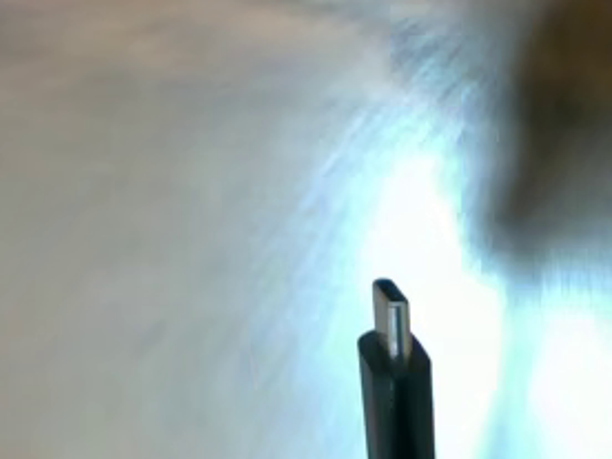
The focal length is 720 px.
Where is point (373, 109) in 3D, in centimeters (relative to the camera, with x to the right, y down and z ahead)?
(1.0, -1.8, 10.9)

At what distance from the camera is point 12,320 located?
0.162 metres

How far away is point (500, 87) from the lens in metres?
0.101

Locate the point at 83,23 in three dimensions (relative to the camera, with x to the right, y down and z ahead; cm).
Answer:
(-3.5, -3.2, 12.1)

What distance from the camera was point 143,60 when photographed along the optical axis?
120 mm

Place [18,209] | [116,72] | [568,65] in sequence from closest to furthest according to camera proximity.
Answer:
[568,65] < [116,72] < [18,209]

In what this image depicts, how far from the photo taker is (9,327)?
0.163m

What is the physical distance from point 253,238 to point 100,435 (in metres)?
0.075

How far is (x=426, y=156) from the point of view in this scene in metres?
0.109

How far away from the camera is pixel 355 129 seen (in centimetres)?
11.2

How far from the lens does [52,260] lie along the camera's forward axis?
0.149m

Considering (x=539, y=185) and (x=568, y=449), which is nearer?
(x=539, y=185)

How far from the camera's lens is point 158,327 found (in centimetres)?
14.7

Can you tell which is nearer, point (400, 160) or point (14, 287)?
point (400, 160)

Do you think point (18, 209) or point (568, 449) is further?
point (18, 209)

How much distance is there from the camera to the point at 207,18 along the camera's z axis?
0.369 ft

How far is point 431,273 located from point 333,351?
0.027m

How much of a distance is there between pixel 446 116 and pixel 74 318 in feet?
0.300

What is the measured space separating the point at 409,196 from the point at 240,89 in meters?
0.031

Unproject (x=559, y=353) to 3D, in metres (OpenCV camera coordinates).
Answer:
(0.043, 0.021, 0.116)

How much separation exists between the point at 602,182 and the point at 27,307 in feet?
0.388

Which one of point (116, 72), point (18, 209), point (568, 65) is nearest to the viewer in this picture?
point (568, 65)

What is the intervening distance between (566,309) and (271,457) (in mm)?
74
